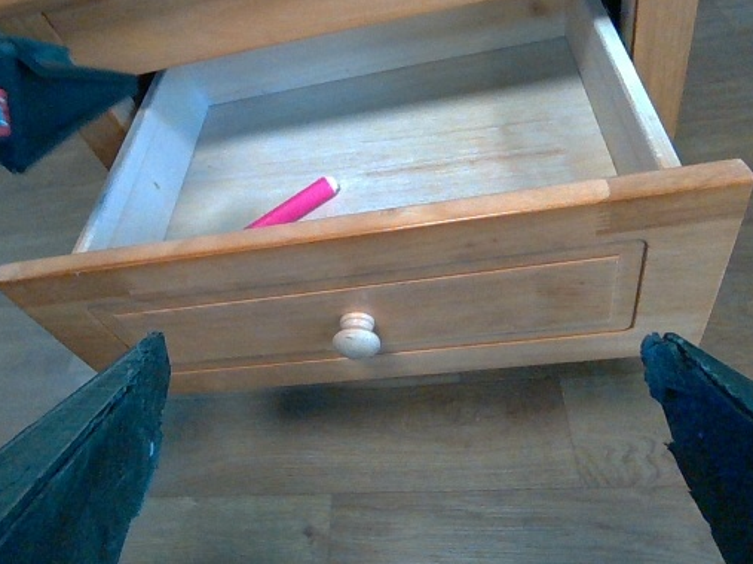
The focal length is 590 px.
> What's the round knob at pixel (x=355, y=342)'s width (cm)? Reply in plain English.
To grasp the round knob at pixel (x=355, y=342), the gripper must open about 2.1cm.
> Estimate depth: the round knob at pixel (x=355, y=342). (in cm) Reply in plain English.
The z-distance from the camera to the round knob at pixel (x=355, y=342) is 30.4cm.
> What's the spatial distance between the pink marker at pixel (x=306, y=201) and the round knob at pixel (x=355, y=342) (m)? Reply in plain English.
The segment joining the pink marker at pixel (x=306, y=201) and the round knob at pixel (x=355, y=342) has a length of 0.151m.
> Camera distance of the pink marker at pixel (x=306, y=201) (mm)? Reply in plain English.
The pink marker at pixel (x=306, y=201) sits 430mm from the camera.
